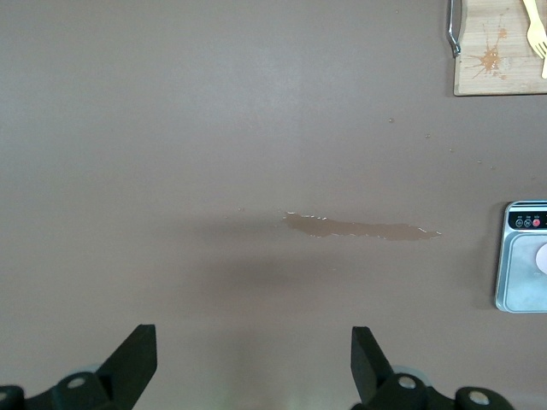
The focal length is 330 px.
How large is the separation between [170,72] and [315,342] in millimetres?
546

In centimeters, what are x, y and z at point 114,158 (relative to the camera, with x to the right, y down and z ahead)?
(-27.6, -8.6, 56.4)

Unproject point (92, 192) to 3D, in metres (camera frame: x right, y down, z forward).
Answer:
(-0.321, -0.028, 0.575)

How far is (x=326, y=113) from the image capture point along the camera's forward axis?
54.9 centimetres

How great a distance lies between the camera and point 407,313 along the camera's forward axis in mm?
616

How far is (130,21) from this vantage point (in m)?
0.522

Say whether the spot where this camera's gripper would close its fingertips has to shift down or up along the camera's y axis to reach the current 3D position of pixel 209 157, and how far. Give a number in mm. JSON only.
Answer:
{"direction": "up", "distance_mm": 149}

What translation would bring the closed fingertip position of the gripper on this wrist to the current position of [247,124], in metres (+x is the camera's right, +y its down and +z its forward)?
(-0.038, -0.203, 0.388)

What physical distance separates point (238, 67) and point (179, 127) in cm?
13.9

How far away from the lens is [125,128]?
55.4cm

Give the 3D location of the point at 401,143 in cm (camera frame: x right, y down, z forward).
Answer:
(21.1, -10.9, 55.8)

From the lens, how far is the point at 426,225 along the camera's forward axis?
0.584 metres

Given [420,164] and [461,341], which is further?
[461,341]

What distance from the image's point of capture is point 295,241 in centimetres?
59.1

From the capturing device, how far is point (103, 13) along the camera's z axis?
52.0 centimetres

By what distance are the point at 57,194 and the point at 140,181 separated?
150mm

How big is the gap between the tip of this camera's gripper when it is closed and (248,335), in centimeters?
49.7

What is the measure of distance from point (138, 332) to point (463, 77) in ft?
1.957

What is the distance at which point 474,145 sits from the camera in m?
0.557

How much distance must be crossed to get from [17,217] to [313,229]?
52.6cm

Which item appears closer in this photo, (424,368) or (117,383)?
(117,383)

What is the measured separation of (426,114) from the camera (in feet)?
1.798

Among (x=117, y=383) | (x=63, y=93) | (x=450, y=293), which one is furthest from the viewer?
(x=450, y=293)

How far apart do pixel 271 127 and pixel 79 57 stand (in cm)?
33.0

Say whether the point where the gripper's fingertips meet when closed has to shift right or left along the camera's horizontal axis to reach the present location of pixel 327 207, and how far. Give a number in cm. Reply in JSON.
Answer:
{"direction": "right", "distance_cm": 10.0}

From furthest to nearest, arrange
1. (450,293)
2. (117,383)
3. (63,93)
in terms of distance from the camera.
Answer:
(450,293) > (63,93) > (117,383)

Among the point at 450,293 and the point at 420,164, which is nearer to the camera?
the point at 420,164
